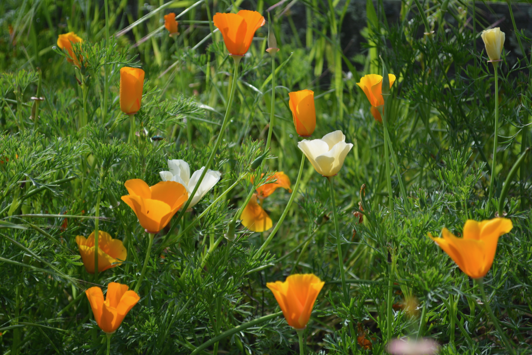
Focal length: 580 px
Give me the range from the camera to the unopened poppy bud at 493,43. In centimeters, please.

Its depth is about 41.7 centimeters.

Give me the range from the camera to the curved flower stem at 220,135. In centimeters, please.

Its depth is about 41.4 centimeters.

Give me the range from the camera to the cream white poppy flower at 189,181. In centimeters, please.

Its depth is about 44.3 centimeters.

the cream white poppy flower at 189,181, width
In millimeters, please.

That'd be about 41 millimeters.

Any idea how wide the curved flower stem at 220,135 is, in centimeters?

Close to 0.2 centimeters.

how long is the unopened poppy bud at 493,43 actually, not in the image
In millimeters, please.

I'd put the unopened poppy bud at 493,43 at 23 millimeters.

